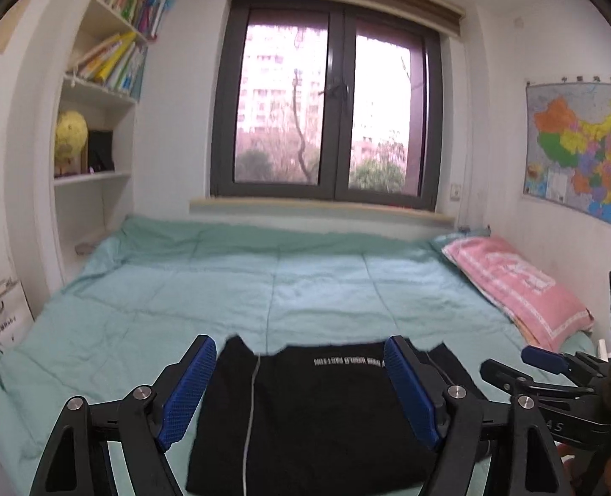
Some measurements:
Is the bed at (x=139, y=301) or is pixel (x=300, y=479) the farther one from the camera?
I'd go with the bed at (x=139, y=301).
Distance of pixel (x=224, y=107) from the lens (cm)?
Approximately 107.0 centimetres.
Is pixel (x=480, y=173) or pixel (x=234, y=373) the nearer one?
I'd say pixel (x=234, y=373).
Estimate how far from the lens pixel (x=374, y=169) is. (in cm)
Somewhere near 129.4 centimetres.
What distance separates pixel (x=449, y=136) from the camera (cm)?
Roughly 116.8 centimetres.
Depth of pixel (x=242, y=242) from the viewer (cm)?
It's roughly 108.0 centimetres from the lens.
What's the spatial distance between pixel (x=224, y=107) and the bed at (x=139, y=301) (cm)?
About 93.6 centimetres apart.
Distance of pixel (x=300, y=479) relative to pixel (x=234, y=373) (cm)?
That's roughly 22.3 centimetres.
